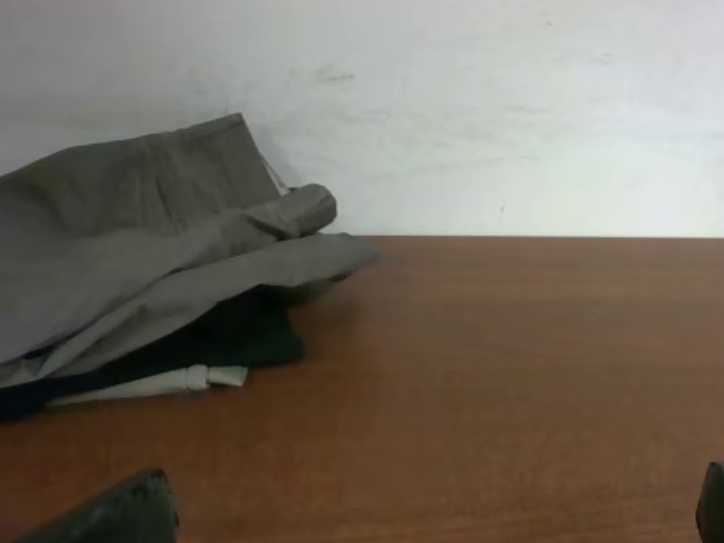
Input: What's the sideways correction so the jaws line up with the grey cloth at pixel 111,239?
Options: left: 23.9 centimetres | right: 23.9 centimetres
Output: left: 23.9 centimetres
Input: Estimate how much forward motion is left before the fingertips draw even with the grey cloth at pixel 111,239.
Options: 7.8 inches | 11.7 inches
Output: 11.7 inches
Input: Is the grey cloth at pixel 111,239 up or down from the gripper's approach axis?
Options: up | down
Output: down
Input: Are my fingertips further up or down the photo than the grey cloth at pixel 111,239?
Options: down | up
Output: down
